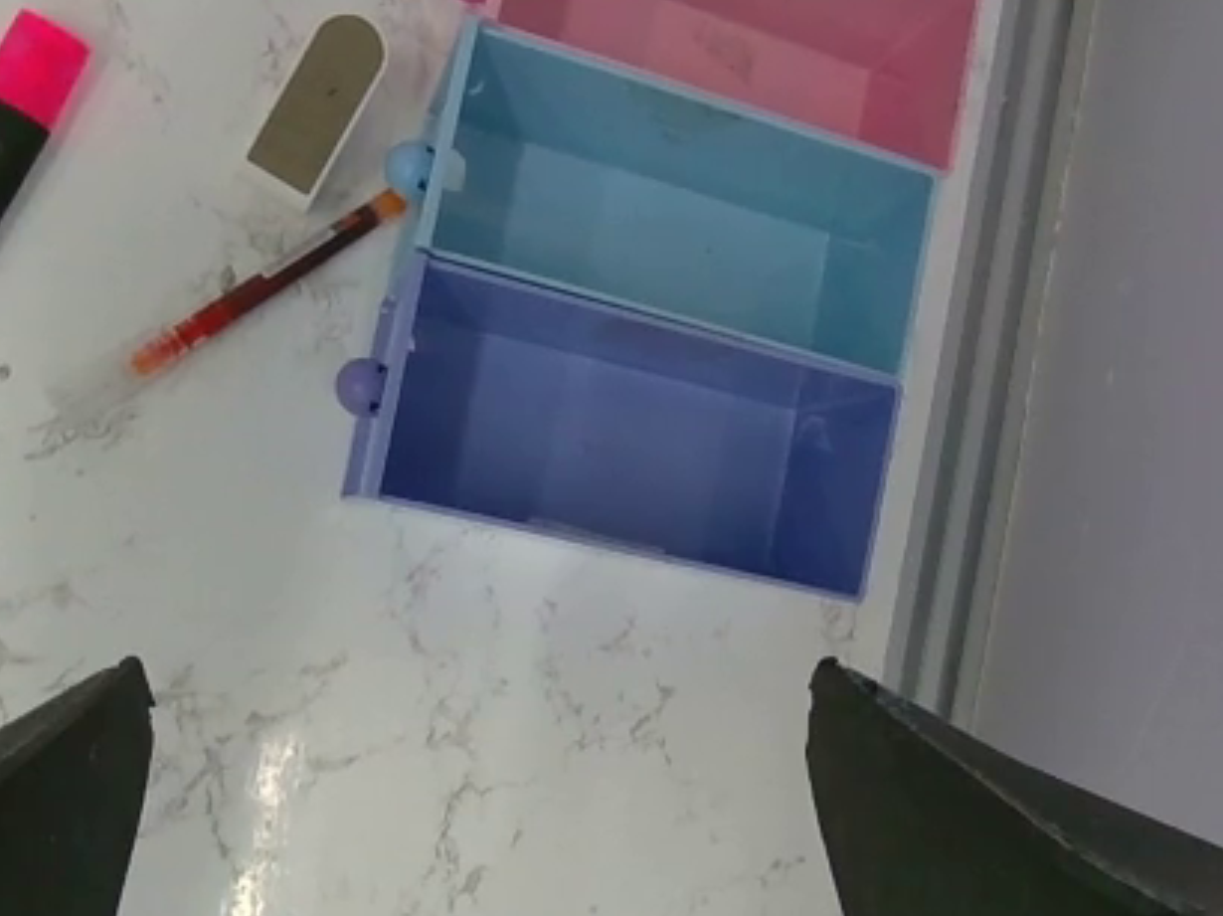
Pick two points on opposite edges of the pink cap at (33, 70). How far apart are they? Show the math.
True size ≈ 3.1 cm
Edges: (15, 108), (56, 25)
Size in the image = √((56 - 15)² + (108 - 25)²) = 93 px
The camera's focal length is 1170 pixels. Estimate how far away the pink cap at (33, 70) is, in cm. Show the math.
Distance = focal length · true size / size in the image = 1170 · 3.1 / 93 = 39.0 cm
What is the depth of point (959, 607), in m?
0.493
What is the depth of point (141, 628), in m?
0.396
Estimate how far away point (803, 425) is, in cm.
44.2
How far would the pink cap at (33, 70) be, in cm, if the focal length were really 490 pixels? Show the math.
Distance = focal length · true size / size in the image = 490 · 3.1 / 93 = 16.3 cm
